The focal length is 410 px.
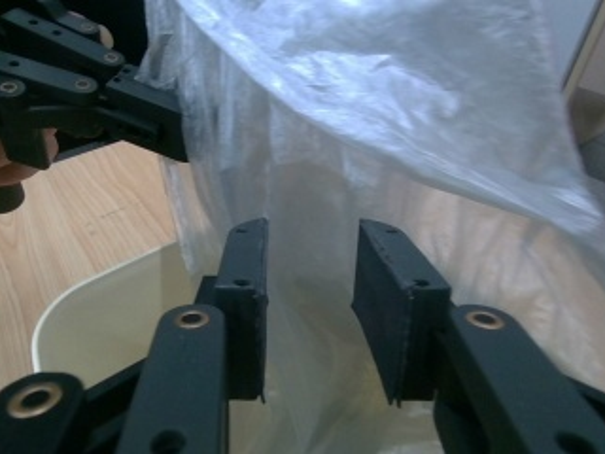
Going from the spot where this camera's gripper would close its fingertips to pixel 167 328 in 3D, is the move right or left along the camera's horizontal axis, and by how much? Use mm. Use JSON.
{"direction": "left", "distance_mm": 23}

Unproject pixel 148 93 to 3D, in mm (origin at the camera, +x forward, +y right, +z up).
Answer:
(150, -58, 50)

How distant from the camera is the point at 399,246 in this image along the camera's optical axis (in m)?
0.091

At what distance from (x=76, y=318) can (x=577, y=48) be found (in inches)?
59.79

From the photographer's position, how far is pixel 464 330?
6.7 cm

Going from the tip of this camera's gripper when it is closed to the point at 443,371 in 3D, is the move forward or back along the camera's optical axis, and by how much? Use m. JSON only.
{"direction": "back", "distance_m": 0.040}

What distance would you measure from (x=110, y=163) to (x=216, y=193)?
0.416 meters

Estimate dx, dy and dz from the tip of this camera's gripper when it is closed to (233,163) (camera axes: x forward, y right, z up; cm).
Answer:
(2.3, -2.5, 2.8)

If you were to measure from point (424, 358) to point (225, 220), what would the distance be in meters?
0.087

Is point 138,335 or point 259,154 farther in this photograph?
point 138,335

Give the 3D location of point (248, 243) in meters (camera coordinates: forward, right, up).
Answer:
(0.090, -0.012, -0.004)

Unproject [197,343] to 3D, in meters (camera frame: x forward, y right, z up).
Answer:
(0.061, -0.016, -0.017)

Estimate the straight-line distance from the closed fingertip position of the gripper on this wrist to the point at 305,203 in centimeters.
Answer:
2.1

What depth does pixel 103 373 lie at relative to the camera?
0.623 ft

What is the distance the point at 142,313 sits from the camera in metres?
0.194

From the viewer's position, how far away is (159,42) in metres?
0.156

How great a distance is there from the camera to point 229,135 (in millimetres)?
133

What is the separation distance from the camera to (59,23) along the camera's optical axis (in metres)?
0.161

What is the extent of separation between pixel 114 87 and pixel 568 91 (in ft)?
4.996

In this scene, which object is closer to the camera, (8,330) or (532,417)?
(532,417)

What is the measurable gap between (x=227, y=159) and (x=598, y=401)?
0.111m

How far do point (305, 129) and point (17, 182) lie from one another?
15.9 cm

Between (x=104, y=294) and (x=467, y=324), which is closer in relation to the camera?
(x=467, y=324)

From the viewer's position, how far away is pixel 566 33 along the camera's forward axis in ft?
4.104

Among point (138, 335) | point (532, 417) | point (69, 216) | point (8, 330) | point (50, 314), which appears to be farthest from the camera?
point (69, 216)

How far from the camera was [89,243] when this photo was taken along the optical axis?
1.286ft

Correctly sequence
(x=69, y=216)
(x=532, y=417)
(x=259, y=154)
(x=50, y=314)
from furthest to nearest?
(x=69, y=216), (x=50, y=314), (x=259, y=154), (x=532, y=417)
